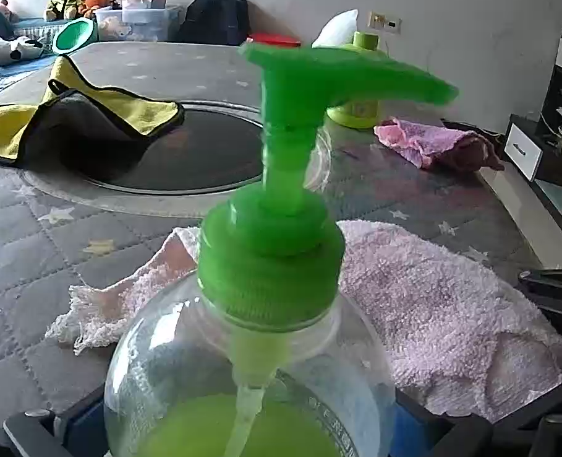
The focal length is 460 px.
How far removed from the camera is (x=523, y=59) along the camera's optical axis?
7.831 feet

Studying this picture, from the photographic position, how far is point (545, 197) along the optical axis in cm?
216.8

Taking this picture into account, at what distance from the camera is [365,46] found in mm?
530

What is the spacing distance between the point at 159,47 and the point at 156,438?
989 millimetres

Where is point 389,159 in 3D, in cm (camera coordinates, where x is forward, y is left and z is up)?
(50.2, -12.1, 7.8)

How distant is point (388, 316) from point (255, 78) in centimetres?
62.6

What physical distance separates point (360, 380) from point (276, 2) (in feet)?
8.565

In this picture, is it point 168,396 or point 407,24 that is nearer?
point 168,396

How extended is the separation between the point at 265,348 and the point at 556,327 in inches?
7.04

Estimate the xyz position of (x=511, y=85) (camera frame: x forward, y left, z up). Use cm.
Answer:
(247.3, -140.7, 90.0)

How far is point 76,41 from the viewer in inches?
86.30

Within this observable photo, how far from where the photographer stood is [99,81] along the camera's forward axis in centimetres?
66.9

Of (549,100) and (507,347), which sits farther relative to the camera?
(549,100)

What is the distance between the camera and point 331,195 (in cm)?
40.6

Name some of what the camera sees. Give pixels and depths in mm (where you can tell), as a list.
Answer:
- round black inset [196, 152]: 466 mm
- towel [431, 301]: 193 mm
- clear round pump bottle [246, 399]

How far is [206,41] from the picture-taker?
2.332 metres

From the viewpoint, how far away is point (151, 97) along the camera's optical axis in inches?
23.95

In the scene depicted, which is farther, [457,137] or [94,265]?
[457,137]
